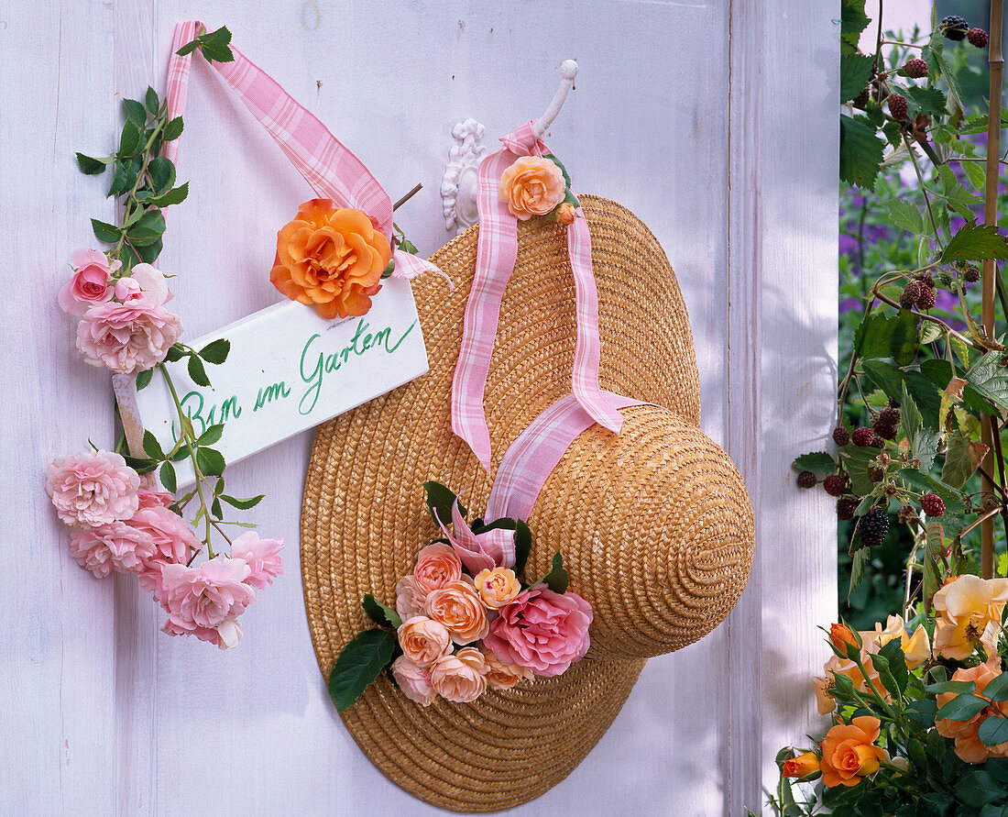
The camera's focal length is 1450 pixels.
How far is the straw hat seen at (588, 508) located from the pink plaid ribbon seen at (491, 296)?
Answer:
17.3 cm.
Compute the depth of the rose bouquet on hat seen at (465, 617) in camera coordinates.
Answer:
99.9 cm.
Give the depth of the white decorative wall hook relative to the camera.
Answer:
110.2 cm.
